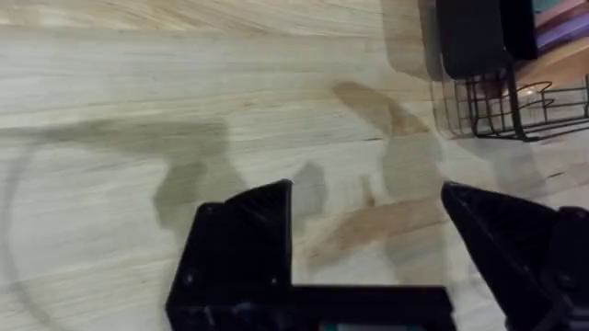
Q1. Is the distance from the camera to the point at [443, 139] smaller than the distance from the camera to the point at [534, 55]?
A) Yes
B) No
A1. B

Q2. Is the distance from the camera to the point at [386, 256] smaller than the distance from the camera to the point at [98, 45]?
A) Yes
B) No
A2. B

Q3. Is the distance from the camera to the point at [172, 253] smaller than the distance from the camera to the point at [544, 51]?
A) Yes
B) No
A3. A

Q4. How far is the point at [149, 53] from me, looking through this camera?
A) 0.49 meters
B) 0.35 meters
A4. B

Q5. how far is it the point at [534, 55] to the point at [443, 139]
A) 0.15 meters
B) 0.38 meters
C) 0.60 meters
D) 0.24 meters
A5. A

